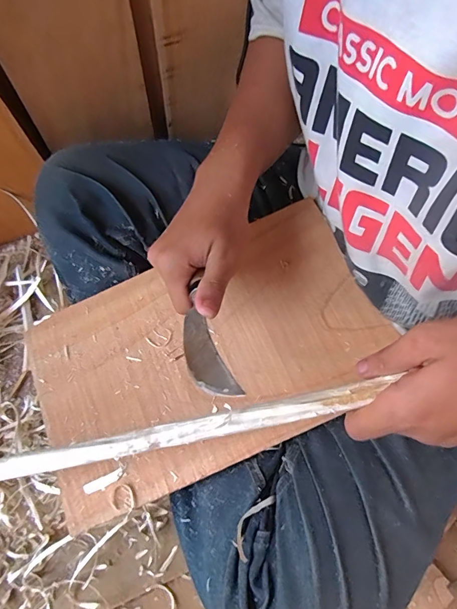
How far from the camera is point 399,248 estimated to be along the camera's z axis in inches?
11.37

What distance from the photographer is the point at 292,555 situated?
0.963 feet

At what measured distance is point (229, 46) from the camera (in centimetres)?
43.2

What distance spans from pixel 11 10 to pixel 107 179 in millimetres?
150

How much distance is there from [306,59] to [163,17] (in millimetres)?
190

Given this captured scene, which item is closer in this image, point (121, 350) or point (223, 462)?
point (223, 462)

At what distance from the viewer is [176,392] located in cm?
36.0

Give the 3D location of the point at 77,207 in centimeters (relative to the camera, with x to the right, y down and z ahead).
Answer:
(-15.1, -9.8, 39.4)

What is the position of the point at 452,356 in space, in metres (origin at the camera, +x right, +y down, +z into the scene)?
(0.123, 0.028, 0.216)

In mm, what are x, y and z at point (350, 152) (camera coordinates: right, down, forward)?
(85, -105, 272)

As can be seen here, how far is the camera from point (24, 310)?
55.2 centimetres

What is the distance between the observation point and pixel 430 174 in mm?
239

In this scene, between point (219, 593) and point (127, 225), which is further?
point (127, 225)

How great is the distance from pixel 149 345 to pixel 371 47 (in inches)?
11.35

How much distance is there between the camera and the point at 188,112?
0.498m

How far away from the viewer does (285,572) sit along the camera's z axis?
289 millimetres

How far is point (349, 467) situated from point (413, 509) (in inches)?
2.31

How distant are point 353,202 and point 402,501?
0.243 m

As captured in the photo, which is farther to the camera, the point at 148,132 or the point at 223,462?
the point at 148,132

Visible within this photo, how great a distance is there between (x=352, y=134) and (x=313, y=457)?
256 millimetres

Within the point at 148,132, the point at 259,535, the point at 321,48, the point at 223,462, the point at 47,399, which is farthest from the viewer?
the point at 148,132

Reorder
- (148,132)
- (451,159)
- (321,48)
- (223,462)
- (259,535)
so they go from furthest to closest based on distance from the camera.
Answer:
(148,132) > (223,462) > (259,535) > (321,48) > (451,159)

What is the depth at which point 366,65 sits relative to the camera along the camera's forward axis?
0.235 meters
